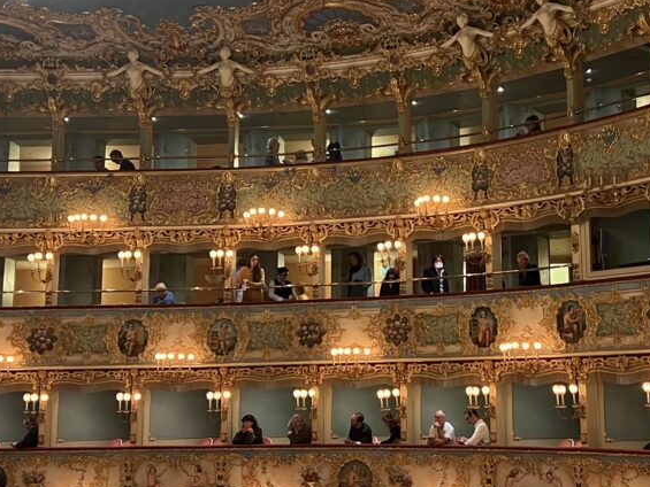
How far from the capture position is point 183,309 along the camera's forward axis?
22.8 m

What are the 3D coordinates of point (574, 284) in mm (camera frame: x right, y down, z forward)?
(4611, 755, 18540)

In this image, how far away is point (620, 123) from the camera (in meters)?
18.8

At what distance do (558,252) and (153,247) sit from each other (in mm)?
9547

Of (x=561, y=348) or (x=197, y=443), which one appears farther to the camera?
(x=197, y=443)

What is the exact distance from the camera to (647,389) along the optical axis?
17.3 meters

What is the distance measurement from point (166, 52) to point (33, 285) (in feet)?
23.1

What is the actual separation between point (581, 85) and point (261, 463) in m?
10.3

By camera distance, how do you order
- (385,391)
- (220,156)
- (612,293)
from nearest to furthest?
1. (612,293)
2. (385,391)
3. (220,156)

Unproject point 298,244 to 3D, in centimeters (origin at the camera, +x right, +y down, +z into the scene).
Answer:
(-58, 1, 2355)

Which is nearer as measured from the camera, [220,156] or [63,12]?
[63,12]

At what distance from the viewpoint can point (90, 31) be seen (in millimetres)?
23110

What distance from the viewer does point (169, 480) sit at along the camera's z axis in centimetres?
2195

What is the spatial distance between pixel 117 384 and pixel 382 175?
24.7ft

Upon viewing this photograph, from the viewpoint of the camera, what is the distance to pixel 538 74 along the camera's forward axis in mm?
22150

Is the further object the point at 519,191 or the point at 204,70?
the point at 204,70

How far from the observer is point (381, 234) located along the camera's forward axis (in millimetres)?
22613

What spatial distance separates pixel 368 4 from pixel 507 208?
513 centimetres

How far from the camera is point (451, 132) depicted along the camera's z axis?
25.2 meters

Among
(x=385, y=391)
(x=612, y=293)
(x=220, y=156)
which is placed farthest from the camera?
(x=220, y=156)

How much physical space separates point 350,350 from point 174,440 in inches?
202

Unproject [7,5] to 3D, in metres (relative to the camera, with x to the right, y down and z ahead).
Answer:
(-6.59, -4.99, 21.84)

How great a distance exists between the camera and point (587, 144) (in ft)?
63.7
